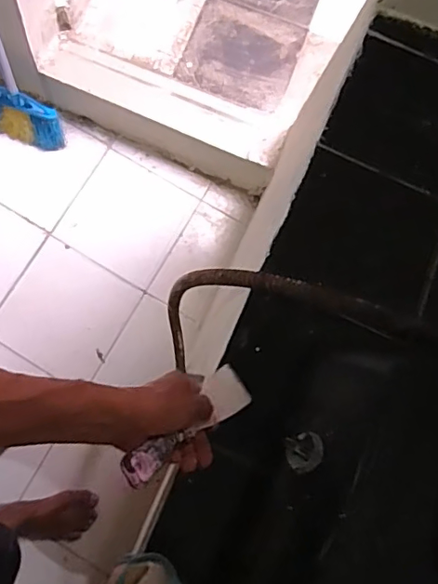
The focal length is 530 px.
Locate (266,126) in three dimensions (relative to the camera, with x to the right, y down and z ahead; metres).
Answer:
(0.113, -0.447, 1.355)

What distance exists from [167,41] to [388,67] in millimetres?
809

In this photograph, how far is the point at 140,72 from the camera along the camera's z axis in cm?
132.7

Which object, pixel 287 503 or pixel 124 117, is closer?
pixel 287 503

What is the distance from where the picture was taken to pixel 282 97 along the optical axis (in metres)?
1.374

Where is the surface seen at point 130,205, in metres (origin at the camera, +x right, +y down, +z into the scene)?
(-0.258, -0.251, 1.419)

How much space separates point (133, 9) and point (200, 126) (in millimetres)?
403

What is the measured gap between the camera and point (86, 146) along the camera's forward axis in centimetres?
142.0

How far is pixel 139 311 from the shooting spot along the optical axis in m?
1.372

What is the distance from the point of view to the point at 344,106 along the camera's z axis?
0.726 metres

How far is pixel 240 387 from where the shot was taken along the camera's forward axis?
2.091ft

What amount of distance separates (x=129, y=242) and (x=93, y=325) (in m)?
0.242

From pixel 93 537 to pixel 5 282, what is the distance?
0.643 metres

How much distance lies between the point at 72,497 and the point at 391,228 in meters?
0.970

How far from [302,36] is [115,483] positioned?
126.3cm

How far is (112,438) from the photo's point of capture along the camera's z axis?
474mm

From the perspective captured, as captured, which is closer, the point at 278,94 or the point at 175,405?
the point at 175,405

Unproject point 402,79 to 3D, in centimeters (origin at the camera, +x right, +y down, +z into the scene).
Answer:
(24.9, -30.4, 73.0)

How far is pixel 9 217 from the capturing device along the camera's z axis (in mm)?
1355

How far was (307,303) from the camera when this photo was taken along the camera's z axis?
2.126 feet
